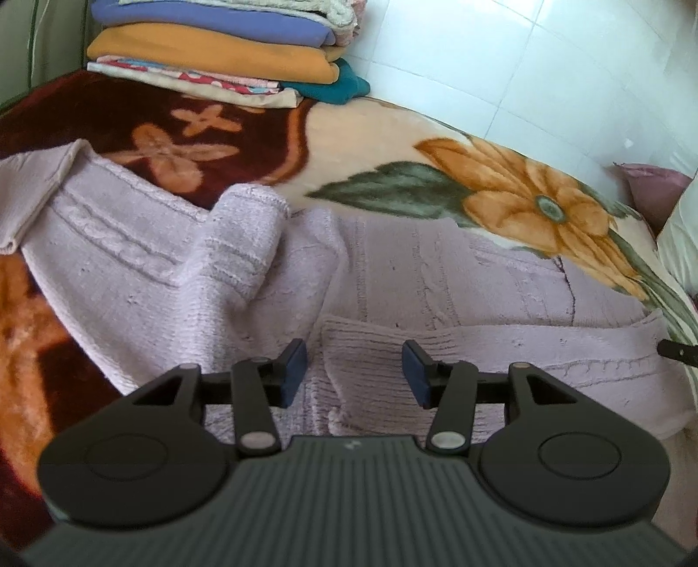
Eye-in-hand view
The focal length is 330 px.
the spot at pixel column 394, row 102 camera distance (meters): 0.686
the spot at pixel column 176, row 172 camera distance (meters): 0.257
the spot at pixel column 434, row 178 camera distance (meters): 0.440
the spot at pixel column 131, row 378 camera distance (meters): 0.115
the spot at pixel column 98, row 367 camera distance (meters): 0.119
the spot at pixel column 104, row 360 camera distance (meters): 0.116
